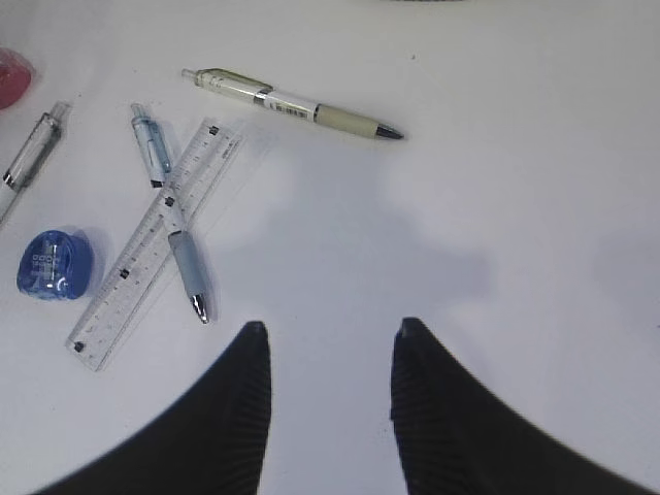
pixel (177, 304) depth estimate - 29.6 cm.
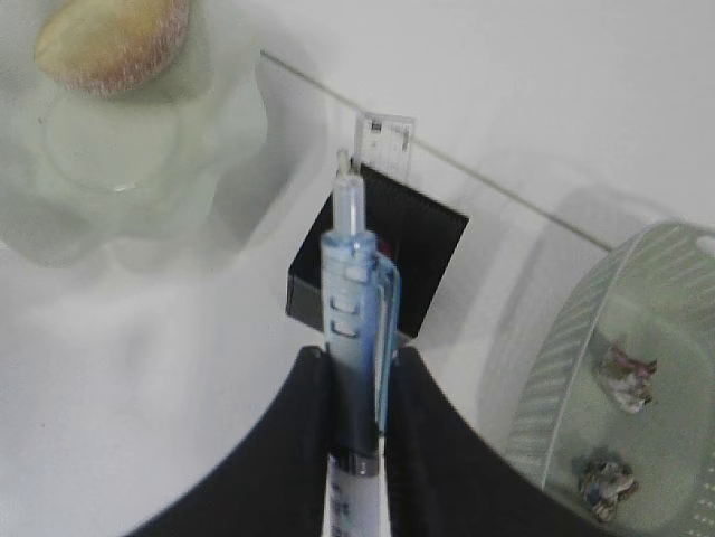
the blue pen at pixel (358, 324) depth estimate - 10.9 cm.
